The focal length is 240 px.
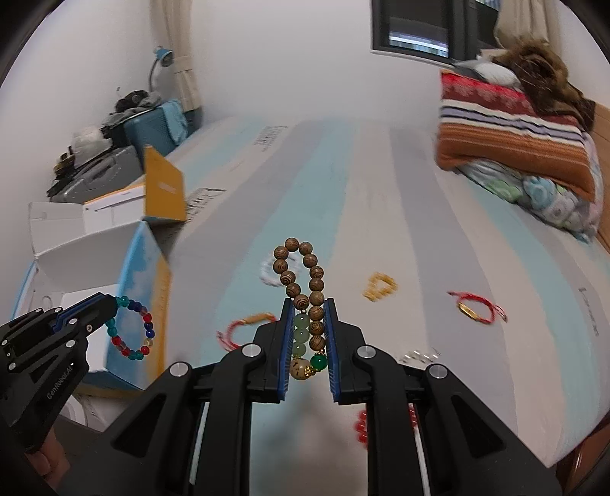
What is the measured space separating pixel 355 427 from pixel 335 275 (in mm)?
226

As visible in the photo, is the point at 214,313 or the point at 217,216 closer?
the point at 214,313

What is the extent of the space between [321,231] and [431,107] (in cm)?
99.9

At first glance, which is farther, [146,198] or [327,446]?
[146,198]

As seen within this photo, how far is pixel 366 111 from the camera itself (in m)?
1.00

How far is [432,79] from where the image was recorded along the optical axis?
2.664 feet

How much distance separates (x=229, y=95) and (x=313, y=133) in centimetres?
58.0

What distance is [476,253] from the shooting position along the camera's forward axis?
15.67 inches

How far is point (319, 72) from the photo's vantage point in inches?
35.84

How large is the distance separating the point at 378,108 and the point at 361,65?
23.9cm

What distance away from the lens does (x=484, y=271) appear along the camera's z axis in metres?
0.36

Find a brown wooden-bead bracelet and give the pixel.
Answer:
[301,273]

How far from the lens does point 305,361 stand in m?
0.10

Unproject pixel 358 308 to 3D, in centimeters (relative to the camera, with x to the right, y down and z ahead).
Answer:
(6.7, 8.3, 31.6)

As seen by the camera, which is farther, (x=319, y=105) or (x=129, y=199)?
(x=319, y=105)

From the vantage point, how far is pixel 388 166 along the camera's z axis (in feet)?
2.37

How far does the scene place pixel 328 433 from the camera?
19.5cm

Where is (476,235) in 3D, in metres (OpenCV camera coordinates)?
(0.384, -0.031, 0.447)
